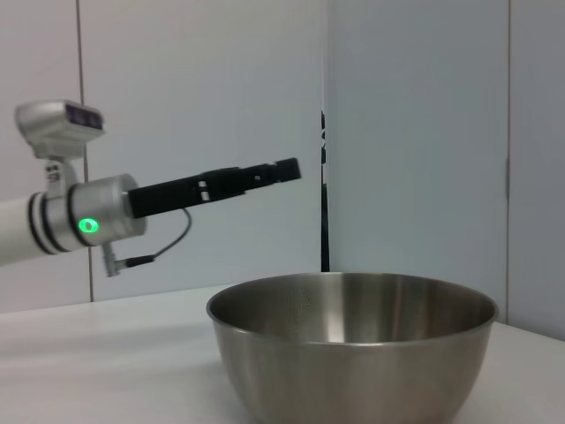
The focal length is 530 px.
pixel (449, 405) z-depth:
36 cm.
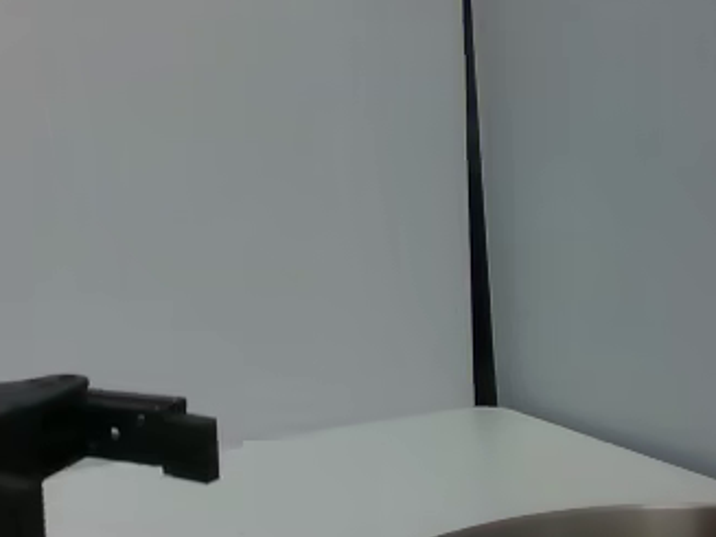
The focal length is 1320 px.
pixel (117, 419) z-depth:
45 cm.
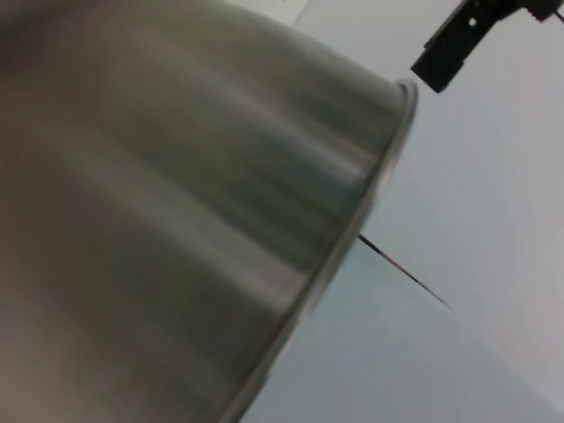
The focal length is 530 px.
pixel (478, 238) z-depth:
83 cm.
